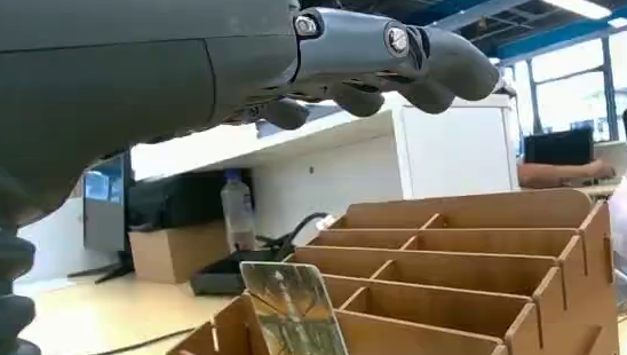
Prompt: Please compare the surface at [509, 149] and the surface at [335, 259] and say which is nearer to the camera.
Response: Looks like the surface at [335, 259].

Prompt: At which pixel can you see a card, and how far away, in cm?
Response: [306, 340], 17.4 cm

Prompt: depth from camera for the surface at [295, 283]
Measure in cm.
Response: Around 16.8 cm.

